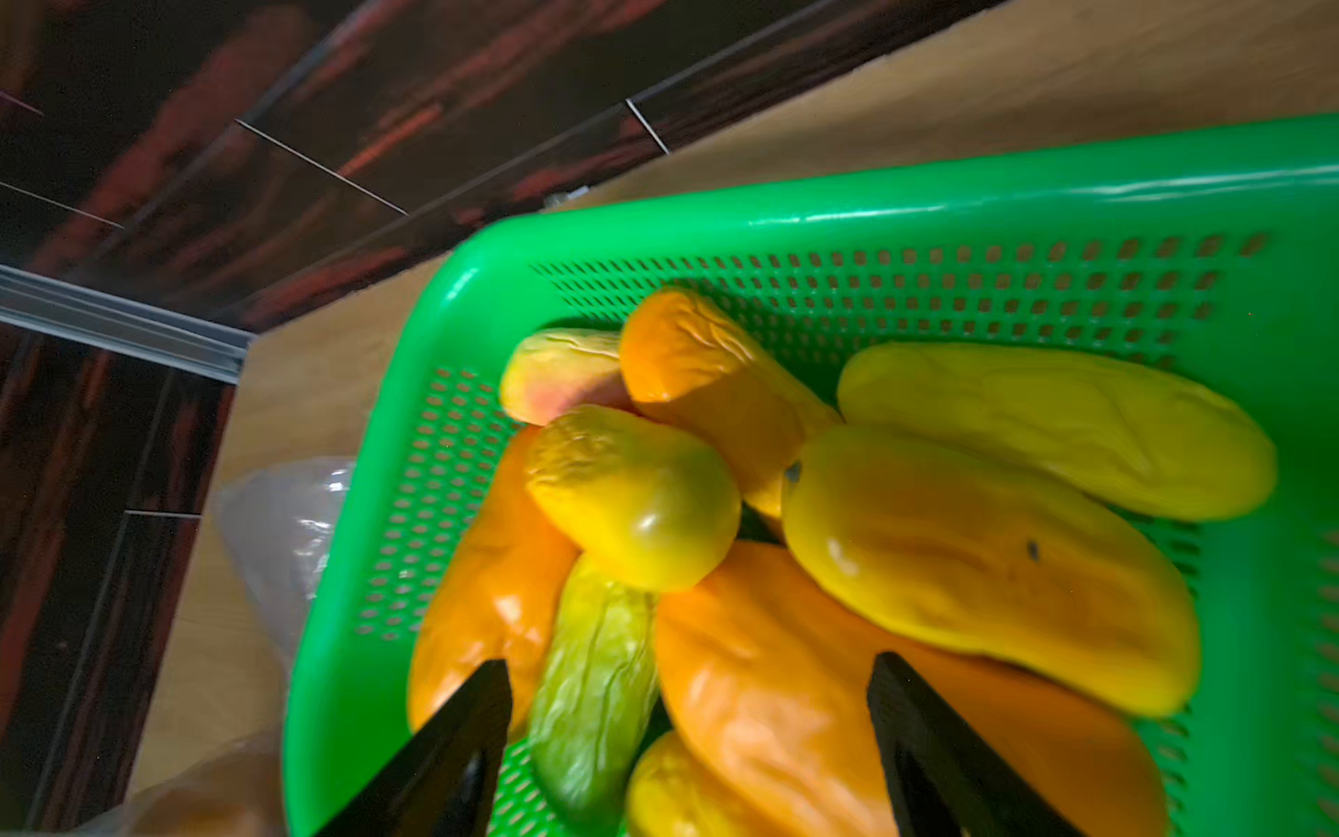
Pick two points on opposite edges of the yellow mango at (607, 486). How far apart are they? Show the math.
Physical size ≈ 8.0 cm
Opposite edges: (530, 452), (731, 541)
Size in pixels = √((731 - 530)² + (541 - 452)²) = 220 px
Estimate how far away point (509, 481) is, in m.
0.23
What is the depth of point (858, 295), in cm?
16.6
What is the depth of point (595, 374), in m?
0.22
